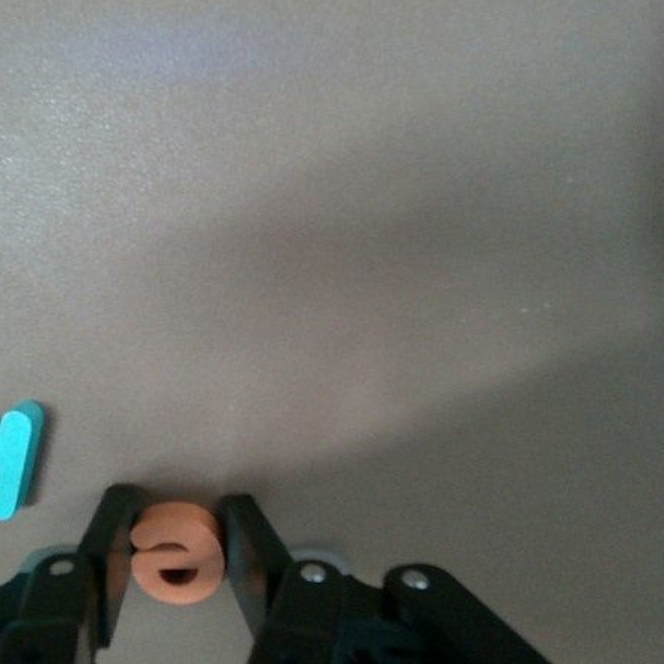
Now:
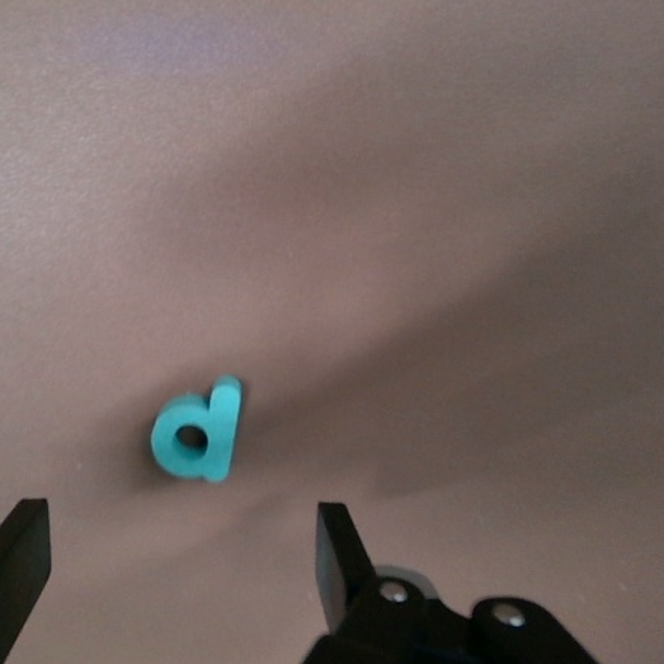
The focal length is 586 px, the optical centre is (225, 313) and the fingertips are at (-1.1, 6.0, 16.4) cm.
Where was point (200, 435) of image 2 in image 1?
out of view
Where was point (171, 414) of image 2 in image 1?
out of view
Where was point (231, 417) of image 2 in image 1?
[21, 449]
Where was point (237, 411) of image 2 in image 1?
[29, 443]
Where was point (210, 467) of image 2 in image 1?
out of view
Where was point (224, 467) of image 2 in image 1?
[10, 504]
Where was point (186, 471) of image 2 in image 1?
out of view
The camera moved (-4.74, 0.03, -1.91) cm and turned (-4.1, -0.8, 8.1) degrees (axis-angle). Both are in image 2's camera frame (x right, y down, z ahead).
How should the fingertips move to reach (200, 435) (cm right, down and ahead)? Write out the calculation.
Same point in image 1: out of view, so can't triangulate
Depth ≈ 18.2 cm
Right of the camera = (x − centre x) × depth / focal length = (200 − 225) × 18.2 / 586 = -0.8 cm
Down from the camera = (y − centre y) × depth / focal length = (435 − 313) × 18.2 / 586 = 3.8 cm
Offset = (right, down, depth) − fingertips = (-0.8, 3.8, 18.2) − (-1.1, 6.0, 16.4) = (0.3, -2.2, 1.8) cm
Between the fingers? no
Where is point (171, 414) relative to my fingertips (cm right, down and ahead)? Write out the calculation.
Same point in image 1: out of view, so can't triangulate
Depth ≈ 17.2 cm
Right of the camera = (x − centre x) × depth / focal length = (171 − 225) × 17.2 / 586 = -1.6 cm
Down from the camera = (y − centre y) × depth / focal length = (414 − 313) × 17.2 / 586 = 3.0 cm
Offset = (right, down, depth) − fingertips = (-1.6, 3.0, 17.2) − (-1.1, 6.0, 16.4) = (-0.5, -3.0, 0.8) cm
Between the fingers? no
